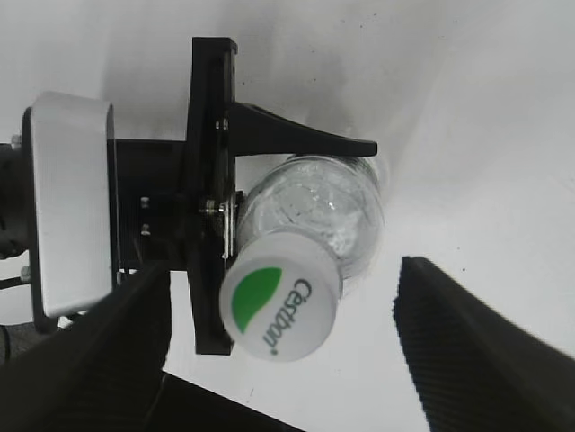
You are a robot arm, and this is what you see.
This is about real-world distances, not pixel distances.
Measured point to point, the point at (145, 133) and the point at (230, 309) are 22 centimeters apart.
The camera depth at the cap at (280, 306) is 11 centimeters.
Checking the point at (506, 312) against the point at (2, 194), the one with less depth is the point at (2, 194).
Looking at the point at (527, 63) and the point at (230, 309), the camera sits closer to the point at (230, 309).
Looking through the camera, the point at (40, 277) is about 14 centimeters away.
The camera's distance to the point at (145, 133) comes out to 31 centimeters.
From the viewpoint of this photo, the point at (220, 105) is 21 centimeters away.
